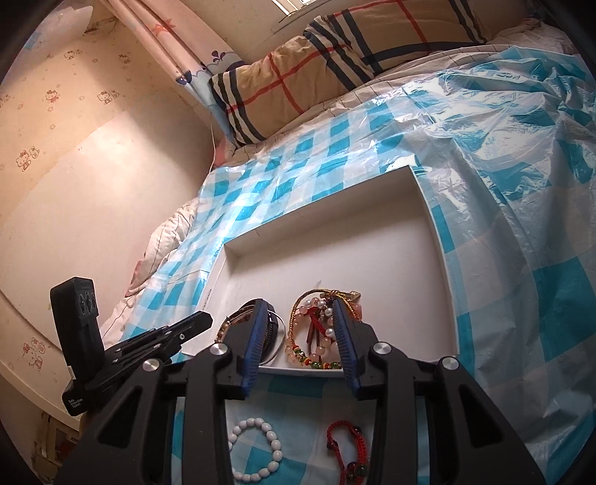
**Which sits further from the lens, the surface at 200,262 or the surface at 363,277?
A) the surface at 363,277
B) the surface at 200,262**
B) the surface at 200,262

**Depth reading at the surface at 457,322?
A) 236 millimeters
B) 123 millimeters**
B) 123 millimeters

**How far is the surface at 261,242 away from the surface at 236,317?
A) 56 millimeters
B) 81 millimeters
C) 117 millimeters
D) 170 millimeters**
C) 117 millimeters

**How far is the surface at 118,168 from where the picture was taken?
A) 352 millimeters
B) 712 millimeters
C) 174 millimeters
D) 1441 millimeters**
B) 712 millimeters

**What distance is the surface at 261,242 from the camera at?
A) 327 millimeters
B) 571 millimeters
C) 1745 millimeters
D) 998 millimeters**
A) 327 millimeters

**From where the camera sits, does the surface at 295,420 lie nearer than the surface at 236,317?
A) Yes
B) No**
A) Yes

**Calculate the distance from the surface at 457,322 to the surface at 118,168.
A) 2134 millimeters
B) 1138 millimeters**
B) 1138 millimeters

